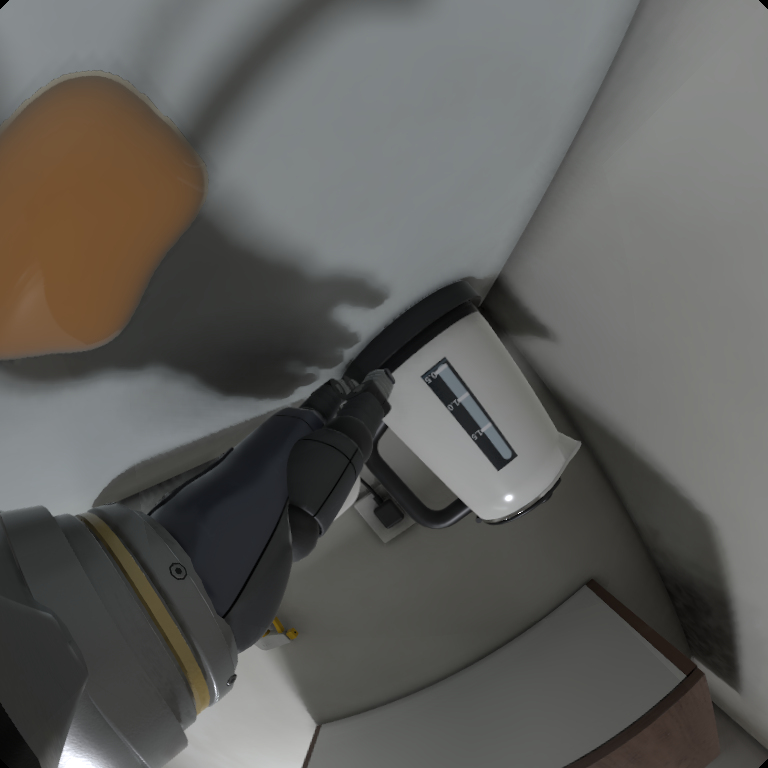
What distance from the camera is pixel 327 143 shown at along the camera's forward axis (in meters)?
0.074

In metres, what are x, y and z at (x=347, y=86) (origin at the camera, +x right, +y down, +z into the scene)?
(-0.009, -0.077, 0.059)

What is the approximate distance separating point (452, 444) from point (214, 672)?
25.7cm

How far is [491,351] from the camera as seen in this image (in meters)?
0.285

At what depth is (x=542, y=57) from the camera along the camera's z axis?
7.1 cm

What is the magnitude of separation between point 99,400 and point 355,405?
10.9 centimetres

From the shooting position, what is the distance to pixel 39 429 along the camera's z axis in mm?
69

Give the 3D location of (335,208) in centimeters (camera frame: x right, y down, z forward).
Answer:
(-1.7, -6.3, 10.4)

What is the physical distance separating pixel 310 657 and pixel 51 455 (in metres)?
0.640

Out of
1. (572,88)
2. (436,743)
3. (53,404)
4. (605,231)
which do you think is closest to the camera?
(53,404)

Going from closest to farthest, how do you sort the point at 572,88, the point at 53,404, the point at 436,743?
1. the point at 53,404
2. the point at 572,88
3. the point at 436,743

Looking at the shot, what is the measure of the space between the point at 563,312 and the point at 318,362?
0.921 feet

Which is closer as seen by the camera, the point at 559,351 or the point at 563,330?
the point at 563,330

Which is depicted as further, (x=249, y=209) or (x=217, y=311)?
(x=217, y=311)

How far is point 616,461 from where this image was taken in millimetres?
410

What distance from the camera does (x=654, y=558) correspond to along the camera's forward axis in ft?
1.389

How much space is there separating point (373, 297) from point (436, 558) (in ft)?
1.484

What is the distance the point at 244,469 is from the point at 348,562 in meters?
0.487

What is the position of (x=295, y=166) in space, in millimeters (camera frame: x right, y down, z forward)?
(-25, -62, 75)

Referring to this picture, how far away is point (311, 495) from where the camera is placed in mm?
94

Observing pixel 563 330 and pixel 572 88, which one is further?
pixel 563 330

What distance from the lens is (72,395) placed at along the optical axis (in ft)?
0.249

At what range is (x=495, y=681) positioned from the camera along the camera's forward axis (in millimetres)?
364
